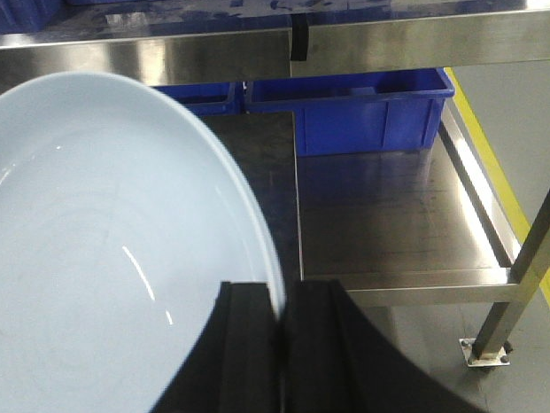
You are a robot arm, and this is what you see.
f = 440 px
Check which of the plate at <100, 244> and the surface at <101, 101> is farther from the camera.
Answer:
plate at <100, 244>
